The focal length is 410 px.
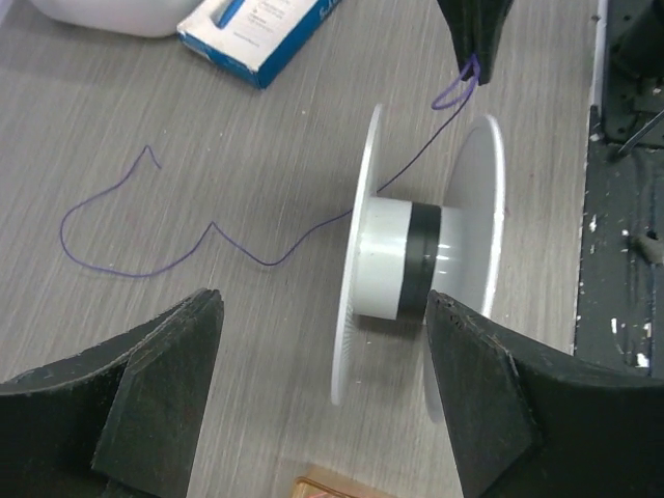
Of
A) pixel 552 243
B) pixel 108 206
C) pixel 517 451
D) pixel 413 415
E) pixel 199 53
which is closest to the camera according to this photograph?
pixel 517 451

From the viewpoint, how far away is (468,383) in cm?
10.5

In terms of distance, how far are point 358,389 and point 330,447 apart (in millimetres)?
52

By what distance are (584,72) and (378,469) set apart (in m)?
0.45

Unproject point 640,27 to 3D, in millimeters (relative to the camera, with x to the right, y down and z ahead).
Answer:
(292, -212, 383)

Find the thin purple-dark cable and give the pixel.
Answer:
[272,265]

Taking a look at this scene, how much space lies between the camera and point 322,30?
468mm

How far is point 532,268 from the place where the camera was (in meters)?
0.37

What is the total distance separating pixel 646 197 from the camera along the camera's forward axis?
0.38m

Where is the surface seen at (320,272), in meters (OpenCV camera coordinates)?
(-0.012, 0.020, 0.383)

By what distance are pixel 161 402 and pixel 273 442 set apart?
279 millimetres

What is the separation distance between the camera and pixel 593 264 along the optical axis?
367mm

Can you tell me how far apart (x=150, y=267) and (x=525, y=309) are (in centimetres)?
35.3

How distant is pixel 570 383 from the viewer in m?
0.07

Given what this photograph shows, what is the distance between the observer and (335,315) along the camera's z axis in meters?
0.37

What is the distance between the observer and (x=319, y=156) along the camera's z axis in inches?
16.53

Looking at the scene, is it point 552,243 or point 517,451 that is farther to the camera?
point 552,243

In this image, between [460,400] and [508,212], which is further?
[508,212]
